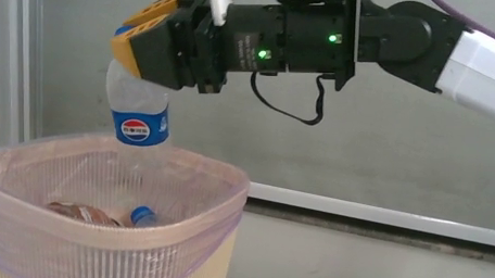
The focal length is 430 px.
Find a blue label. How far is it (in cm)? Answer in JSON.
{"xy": [137, 128], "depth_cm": 46.1}
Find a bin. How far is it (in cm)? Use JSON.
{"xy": [64, 277], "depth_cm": 36.6}
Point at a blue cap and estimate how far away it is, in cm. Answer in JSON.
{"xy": [142, 212], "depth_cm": 59.4}
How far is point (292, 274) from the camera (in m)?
0.860
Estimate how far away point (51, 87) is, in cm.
76.0
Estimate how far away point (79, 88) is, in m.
0.757
